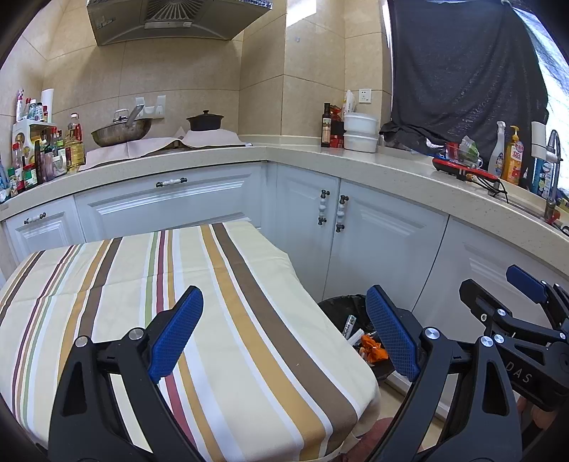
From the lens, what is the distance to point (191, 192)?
2.512 ft

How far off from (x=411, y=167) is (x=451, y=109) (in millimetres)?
585

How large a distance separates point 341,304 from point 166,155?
0.725m

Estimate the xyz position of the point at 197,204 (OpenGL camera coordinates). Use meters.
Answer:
(-0.339, 0.097, -0.796)

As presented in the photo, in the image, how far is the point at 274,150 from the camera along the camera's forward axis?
2.719 ft

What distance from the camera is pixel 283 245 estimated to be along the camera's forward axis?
3.184 ft

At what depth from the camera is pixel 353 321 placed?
52.7cm

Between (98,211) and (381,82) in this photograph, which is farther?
(381,82)

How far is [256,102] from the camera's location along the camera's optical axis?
1.078m

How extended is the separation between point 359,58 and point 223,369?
1.448 metres

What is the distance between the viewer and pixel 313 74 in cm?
93.8

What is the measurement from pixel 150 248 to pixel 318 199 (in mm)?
533

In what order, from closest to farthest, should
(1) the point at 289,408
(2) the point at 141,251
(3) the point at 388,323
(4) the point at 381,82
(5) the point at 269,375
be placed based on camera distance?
(3) the point at 388,323 → (1) the point at 289,408 → (5) the point at 269,375 → (2) the point at 141,251 → (4) the point at 381,82

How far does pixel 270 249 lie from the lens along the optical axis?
45.6cm

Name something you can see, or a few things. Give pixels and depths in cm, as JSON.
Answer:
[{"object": "striped tablecloth", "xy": [142, 284], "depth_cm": 31.5}, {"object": "bin", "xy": [334, 306], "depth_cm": 55.6}]

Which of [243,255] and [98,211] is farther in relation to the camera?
[98,211]

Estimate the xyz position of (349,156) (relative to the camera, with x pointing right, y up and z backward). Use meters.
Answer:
(0.191, 0.220, -0.615)

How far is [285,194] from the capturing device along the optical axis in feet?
2.856
